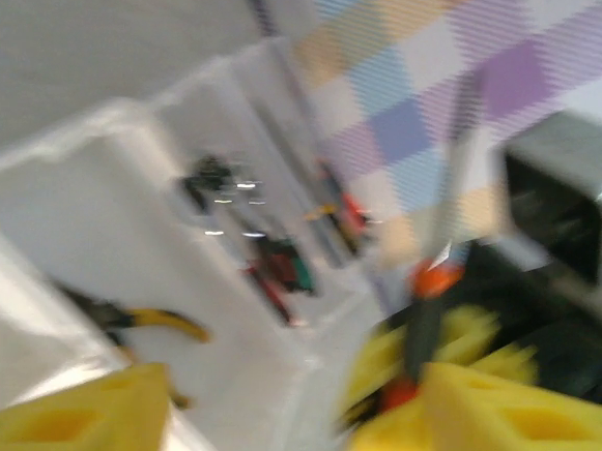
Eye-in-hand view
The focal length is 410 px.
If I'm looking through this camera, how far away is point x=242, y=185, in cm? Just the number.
33.5
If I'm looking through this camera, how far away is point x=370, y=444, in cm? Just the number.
12.7
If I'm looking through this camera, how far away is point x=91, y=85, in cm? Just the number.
35.2
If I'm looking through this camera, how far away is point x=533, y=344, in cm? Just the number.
13.7
